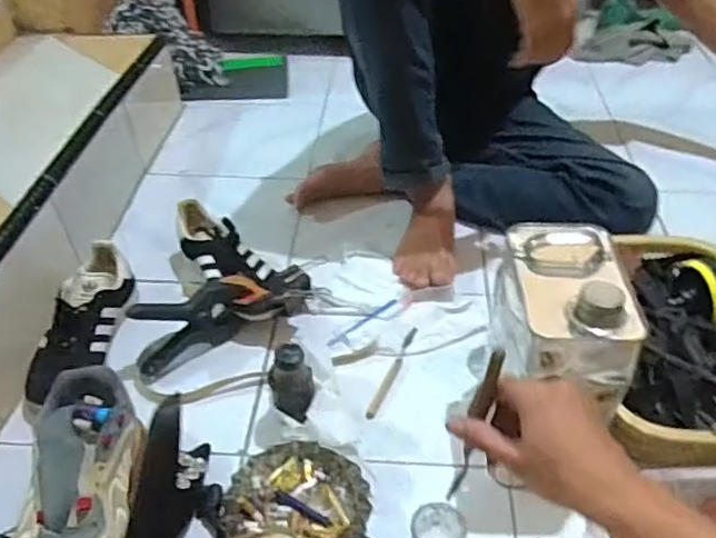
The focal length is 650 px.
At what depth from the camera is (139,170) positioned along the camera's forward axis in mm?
1163

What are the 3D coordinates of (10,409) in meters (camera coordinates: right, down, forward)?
(-0.415, 0.169, 0.776)

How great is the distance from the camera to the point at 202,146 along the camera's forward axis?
1298mm

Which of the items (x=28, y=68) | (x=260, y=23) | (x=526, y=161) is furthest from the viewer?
(x=260, y=23)

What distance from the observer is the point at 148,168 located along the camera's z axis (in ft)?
3.968

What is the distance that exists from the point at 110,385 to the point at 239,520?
0.204m

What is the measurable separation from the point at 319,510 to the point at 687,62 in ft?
4.586

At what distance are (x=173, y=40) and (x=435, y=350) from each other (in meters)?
0.949

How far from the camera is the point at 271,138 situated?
131.8 centimetres

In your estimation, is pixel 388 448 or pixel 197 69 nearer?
pixel 388 448

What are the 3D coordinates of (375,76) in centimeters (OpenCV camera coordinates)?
(2.4, -26.3, 92.6)

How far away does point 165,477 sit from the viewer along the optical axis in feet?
0.982

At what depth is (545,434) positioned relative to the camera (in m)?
0.428

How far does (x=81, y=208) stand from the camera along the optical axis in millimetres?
965

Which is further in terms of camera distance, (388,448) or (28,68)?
(28,68)

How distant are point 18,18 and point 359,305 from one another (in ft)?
3.160

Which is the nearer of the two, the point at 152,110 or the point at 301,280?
the point at 301,280

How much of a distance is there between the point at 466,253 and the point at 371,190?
19.6 centimetres

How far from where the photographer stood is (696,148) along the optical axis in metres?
1.261

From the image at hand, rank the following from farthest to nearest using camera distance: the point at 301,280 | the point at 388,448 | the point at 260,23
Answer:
the point at 260,23 → the point at 301,280 → the point at 388,448

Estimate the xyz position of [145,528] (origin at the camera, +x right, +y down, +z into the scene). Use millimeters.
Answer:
(-102, 124, 305)

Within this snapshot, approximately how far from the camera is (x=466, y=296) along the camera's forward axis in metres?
0.925

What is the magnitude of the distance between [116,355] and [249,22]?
1.070 metres
